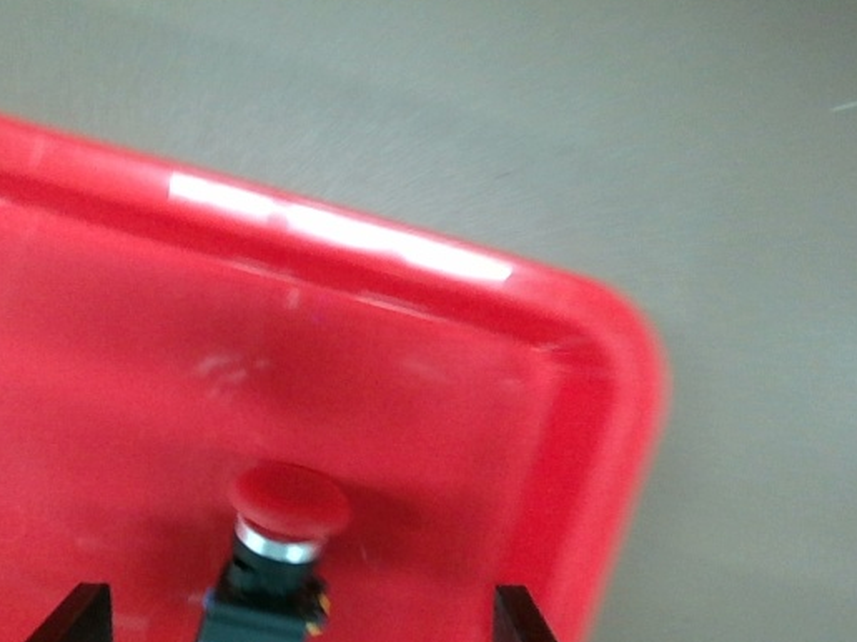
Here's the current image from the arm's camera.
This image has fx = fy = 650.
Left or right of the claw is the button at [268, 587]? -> left
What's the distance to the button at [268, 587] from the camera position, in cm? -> 20.4 centimeters
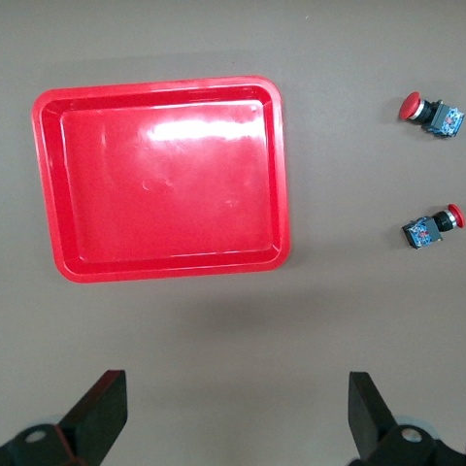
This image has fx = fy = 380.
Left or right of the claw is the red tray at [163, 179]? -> left
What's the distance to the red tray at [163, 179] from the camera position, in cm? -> 53.6 centimeters
